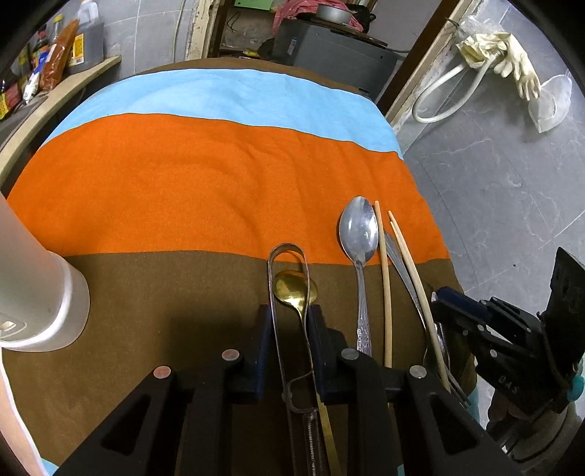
Input: Point 418,366 further away than point 384,343? Yes or no?
Output: no
Input: Which object has the greater depth, point 437,247 or point 433,124?
Output: Point 433,124 is farther.
Input: From where this photo was taken, how far away is point 175,380 in millimeters?
Output: 63 mm from the camera.
Input: i need the depth for point 243,356
Give it in millimeters.
Output: Around 76 mm.
Input: What's the as-the-crow-flies distance from point 175,380 to point 433,124 in millimeters?
Output: approx 969 mm
